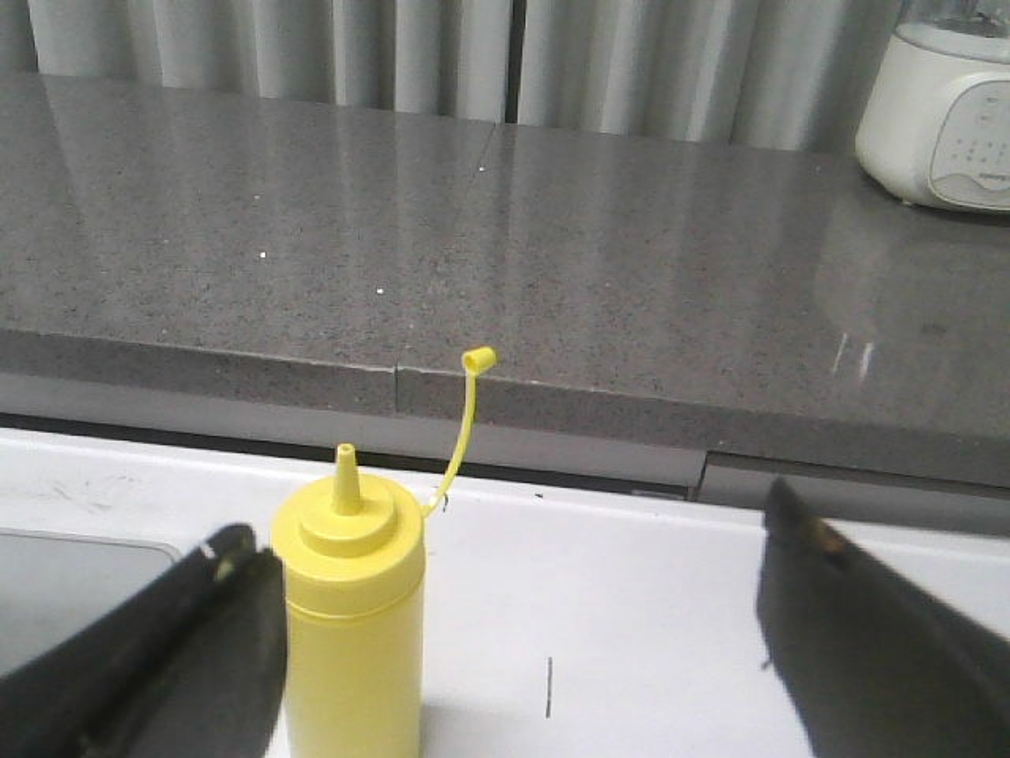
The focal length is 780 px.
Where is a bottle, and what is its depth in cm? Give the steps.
Location: (349, 532)
Edges: (272, 529), (425, 559)
Apparent size = sqrt((425 - 272)**2 + (559 - 529)**2) = 156 px
True size ~ 6.0 cm
Depth = focal length * true size / apparent size = 780 * 6.0 / 156 = 30.0 cm
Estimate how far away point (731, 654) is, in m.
0.463
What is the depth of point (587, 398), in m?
0.524
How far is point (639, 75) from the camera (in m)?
1.019
